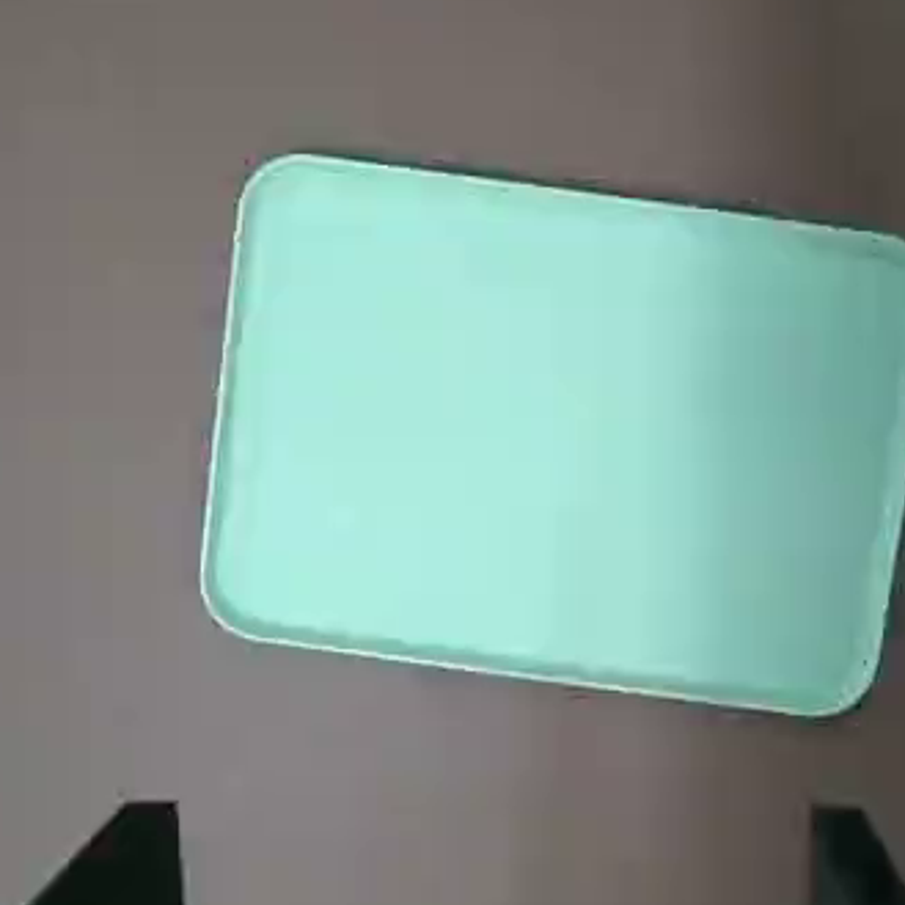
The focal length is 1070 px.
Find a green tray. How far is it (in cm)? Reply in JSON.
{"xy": [562, 435], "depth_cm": 59.5}
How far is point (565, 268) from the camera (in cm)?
58.6
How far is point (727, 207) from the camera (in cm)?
58.3
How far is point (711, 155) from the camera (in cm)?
58.0
